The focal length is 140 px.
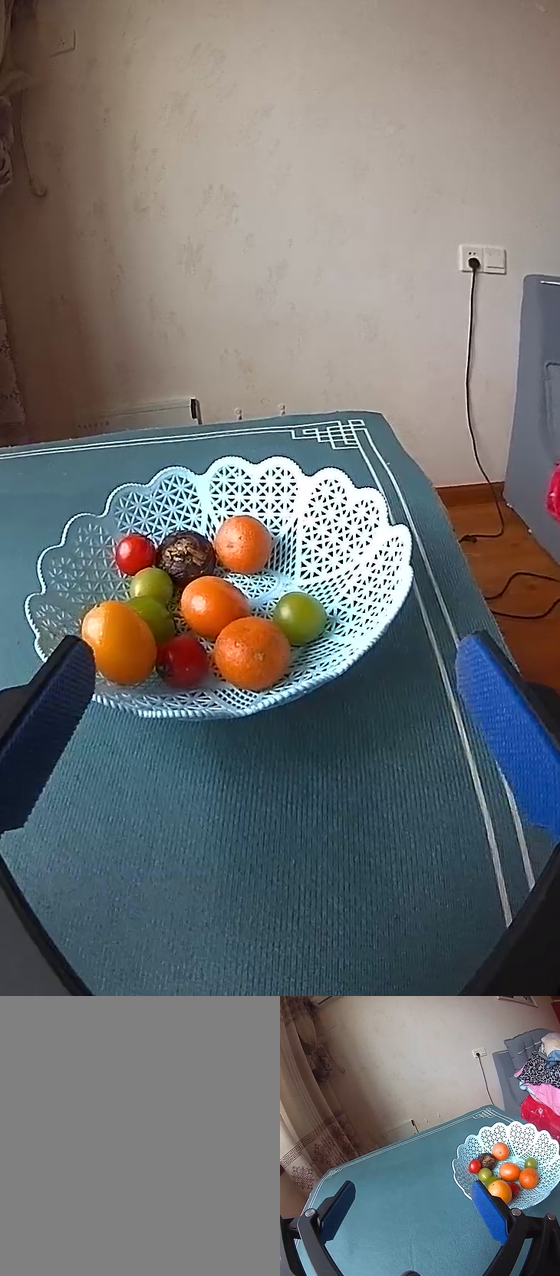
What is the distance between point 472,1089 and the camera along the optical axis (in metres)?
1.448

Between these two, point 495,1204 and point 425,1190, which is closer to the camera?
point 495,1204

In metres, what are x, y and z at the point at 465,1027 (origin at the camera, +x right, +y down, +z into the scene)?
(0.496, -1.155, 1.161)

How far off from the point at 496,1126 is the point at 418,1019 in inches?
54.18

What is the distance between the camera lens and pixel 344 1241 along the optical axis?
0.224 m

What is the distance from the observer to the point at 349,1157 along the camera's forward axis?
107.7 cm

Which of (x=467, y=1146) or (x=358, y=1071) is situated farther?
(x=358, y=1071)

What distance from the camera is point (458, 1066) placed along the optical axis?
1.340 metres

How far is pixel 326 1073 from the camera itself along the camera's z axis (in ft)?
3.185

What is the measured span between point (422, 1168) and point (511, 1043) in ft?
5.295

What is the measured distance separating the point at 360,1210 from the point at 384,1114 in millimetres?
1201

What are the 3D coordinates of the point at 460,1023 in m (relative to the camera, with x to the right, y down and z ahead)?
(0.446, -1.185, 1.138)

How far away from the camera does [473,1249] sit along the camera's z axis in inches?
6.19

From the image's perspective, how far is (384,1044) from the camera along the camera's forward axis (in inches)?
45.06

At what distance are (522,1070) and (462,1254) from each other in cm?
167.0

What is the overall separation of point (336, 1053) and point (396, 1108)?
0.861 metres

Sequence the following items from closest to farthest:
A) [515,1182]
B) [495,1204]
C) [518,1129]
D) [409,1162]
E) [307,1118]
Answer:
[495,1204] → [515,1182] → [518,1129] → [409,1162] → [307,1118]

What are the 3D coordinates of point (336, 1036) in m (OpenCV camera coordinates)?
(-0.803, -1.001, 1.000)

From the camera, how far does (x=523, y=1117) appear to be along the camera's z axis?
4.073 feet

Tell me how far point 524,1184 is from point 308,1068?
1328 mm

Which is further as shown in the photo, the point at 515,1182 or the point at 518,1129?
the point at 518,1129

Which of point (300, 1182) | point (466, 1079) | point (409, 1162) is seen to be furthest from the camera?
point (466, 1079)

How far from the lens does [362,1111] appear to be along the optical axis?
4.461 ft
